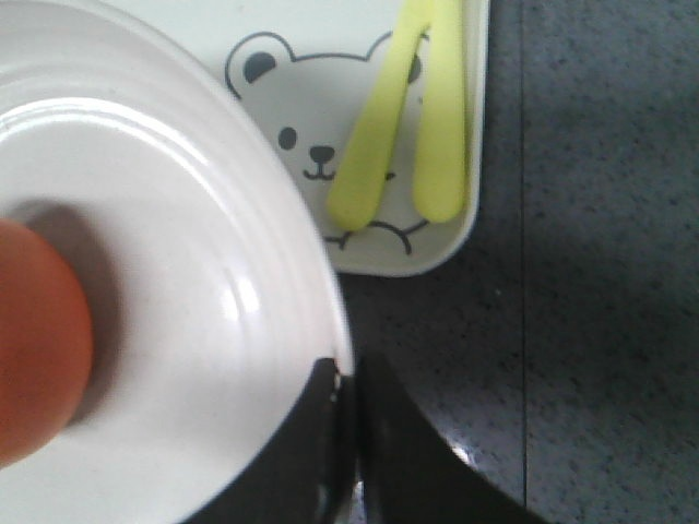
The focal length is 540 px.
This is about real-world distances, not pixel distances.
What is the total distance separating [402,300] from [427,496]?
0.552 feet

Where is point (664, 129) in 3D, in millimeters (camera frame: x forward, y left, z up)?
(220, -129, 49)

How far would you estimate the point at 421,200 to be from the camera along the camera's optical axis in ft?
0.75

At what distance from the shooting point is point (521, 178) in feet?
0.75

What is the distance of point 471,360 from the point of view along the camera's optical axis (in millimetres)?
224

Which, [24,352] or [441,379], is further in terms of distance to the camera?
[441,379]

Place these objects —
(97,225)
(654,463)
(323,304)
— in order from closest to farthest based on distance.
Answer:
(323,304) < (97,225) < (654,463)

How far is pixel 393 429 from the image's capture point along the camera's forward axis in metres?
0.08

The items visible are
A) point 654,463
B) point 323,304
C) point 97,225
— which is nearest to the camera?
point 323,304

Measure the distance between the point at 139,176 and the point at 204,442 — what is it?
0.07 metres

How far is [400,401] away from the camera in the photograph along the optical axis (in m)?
0.09

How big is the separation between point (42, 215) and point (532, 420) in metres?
0.19

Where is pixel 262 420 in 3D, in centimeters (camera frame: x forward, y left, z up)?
(13.6, 2.1, -4.3)

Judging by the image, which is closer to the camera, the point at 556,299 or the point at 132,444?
the point at 132,444

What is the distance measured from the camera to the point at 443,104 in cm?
22.7

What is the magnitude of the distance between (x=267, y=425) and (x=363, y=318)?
0.10m

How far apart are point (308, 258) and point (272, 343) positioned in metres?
0.03

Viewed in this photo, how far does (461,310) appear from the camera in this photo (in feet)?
0.75

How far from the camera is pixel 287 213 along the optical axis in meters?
0.12

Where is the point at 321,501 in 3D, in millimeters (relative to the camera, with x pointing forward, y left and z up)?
(65, 3, -30)

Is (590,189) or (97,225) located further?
(590,189)

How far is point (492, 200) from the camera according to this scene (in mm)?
231

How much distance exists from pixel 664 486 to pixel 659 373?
0.136ft
